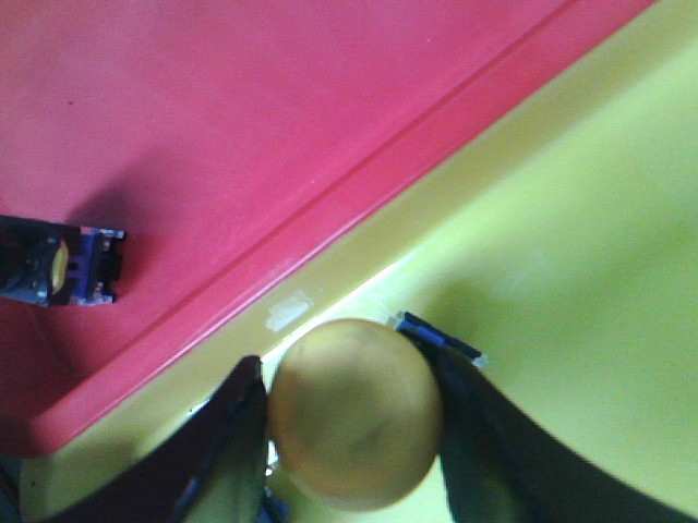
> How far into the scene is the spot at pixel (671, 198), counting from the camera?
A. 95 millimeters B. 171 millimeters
B
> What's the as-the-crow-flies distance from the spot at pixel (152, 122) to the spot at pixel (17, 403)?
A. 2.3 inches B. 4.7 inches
B
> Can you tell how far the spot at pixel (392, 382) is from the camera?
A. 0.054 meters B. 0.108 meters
B
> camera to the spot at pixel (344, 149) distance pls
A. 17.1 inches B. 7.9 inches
B
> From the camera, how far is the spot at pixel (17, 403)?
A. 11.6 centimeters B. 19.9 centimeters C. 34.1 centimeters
B
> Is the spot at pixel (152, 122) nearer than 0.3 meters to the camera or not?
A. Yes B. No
A
